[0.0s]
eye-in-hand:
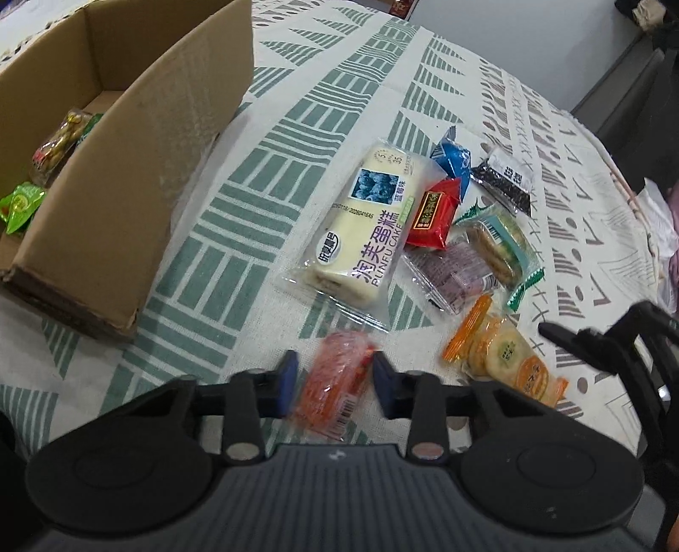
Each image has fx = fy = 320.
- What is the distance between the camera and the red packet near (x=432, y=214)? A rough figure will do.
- It's roughly 20 cm from the lens.
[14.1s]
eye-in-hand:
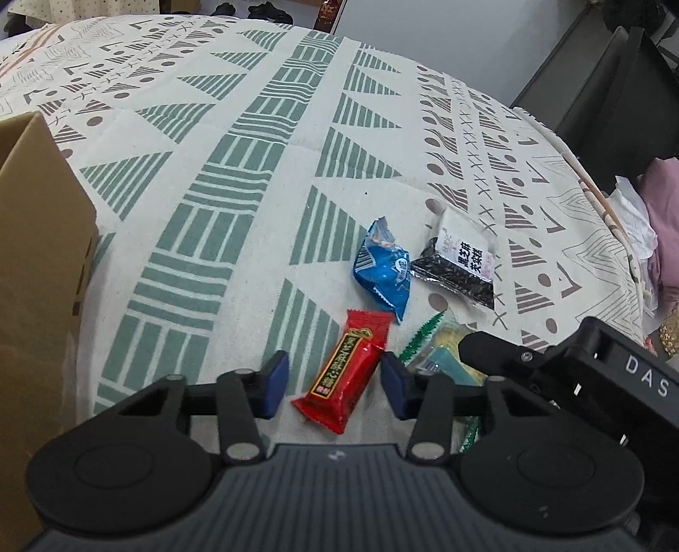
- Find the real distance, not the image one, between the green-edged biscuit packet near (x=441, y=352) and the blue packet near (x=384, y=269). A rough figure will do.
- It comes to 6 cm.
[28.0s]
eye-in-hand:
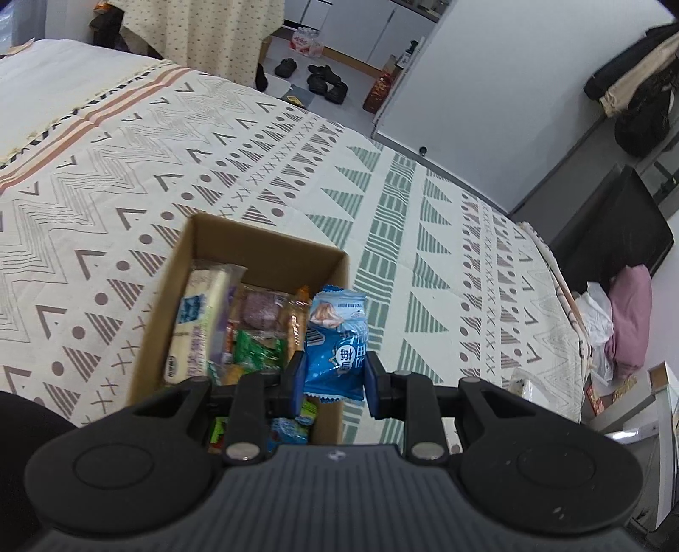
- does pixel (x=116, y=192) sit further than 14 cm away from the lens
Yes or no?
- Yes
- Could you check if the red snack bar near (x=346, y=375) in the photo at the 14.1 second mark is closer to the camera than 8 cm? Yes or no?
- No
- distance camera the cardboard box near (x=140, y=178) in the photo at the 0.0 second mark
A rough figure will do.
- Estimated at 10 cm.
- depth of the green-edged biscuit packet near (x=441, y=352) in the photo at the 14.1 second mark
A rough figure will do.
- The depth is 17 cm.
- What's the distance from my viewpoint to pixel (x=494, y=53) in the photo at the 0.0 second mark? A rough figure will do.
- Estimated at 103 cm.
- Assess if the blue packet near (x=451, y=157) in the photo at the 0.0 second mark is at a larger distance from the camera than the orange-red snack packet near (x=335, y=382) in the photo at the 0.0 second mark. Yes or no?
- Yes
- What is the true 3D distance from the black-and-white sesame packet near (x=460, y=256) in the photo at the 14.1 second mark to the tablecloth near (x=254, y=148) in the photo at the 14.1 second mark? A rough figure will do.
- About 17 cm apart.
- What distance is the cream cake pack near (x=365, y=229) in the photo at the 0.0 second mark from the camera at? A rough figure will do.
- That's 17 cm.
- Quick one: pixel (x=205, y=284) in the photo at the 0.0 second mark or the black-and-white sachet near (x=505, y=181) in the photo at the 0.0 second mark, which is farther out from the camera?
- The black-and-white sachet near (x=505, y=181) in the photo at the 0.0 second mark, by depth.
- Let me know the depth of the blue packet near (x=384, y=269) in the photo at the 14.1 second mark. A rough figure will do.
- That's 17 cm.
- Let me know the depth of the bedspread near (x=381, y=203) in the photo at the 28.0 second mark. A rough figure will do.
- I'd say 54 cm.
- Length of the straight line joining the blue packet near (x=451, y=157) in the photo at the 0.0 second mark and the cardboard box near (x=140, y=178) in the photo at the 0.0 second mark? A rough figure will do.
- Somewhere around 21 cm.
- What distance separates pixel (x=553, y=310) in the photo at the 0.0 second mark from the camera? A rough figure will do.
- It's about 21 cm away.
